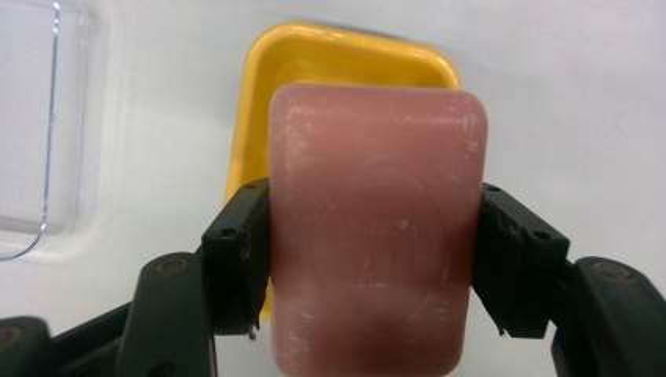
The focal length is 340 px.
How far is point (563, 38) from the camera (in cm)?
17.9
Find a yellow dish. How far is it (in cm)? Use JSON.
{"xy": [303, 52], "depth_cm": 15.0}
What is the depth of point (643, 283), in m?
0.06
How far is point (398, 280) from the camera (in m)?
0.08
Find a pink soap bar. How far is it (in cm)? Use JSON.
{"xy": [377, 148], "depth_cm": 7.5}
